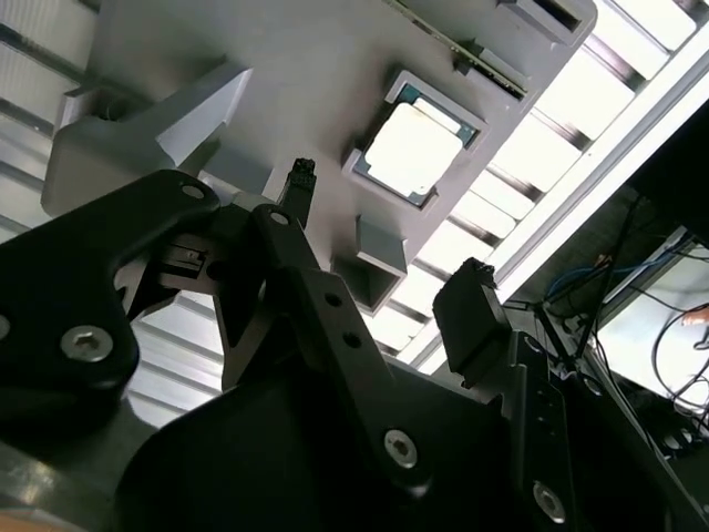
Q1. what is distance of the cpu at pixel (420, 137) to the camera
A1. 23.6 centimeters

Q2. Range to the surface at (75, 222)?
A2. 7.9 centimeters

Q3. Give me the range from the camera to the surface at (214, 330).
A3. 34.0 centimeters

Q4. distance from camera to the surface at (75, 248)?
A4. 7.3 centimeters

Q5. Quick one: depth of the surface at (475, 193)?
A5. 27.8 centimeters

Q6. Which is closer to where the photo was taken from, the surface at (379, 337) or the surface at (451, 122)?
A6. the surface at (451, 122)

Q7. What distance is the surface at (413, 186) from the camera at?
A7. 25.3 centimeters

